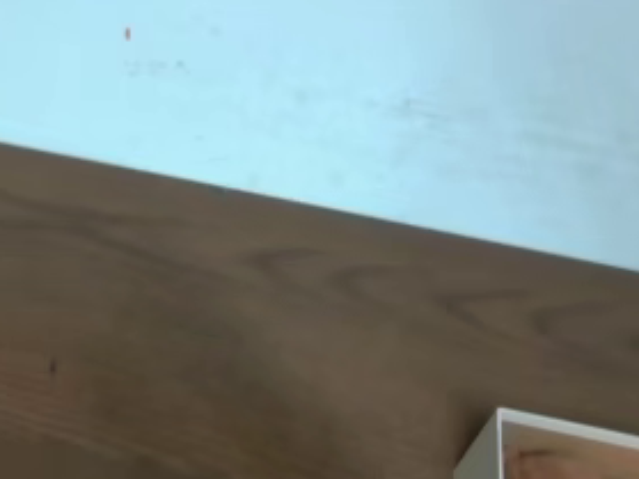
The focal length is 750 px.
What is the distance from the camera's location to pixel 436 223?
851 mm

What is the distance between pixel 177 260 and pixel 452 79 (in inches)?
12.49

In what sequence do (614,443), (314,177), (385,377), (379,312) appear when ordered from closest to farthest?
(614,443)
(385,377)
(379,312)
(314,177)

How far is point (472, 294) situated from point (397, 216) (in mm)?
122

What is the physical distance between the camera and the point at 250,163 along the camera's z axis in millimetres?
819

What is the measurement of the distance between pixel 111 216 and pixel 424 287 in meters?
0.340

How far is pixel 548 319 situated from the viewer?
0.794 meters

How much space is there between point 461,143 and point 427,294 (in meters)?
0.156

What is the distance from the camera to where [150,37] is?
71.9cm

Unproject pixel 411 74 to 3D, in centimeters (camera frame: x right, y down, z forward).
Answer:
(8.2, -15.1, 72.2)

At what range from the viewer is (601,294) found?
2.744 feet

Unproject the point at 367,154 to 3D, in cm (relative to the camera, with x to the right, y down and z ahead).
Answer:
(4.7, -8.6, 79.6)

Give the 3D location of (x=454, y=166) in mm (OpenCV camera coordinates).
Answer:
(135, -73, 794)

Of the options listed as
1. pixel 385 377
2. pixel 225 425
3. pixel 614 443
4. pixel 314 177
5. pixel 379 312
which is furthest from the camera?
pixel 314 177

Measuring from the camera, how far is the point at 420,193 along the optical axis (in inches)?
32.42

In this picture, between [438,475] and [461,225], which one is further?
[461,225]

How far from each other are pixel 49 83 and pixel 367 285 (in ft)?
1.292

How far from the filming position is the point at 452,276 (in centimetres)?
81.4

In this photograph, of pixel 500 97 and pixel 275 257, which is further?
pixel 275 257

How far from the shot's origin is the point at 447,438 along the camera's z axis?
26.22 inches

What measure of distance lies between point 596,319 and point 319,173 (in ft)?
1.075

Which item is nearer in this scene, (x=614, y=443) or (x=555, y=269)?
(x=614, y=443)

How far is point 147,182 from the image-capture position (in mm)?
831
